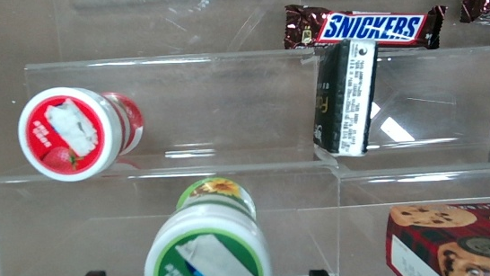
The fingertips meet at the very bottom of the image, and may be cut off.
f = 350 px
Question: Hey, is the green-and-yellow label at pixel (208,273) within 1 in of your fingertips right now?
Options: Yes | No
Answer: Yes

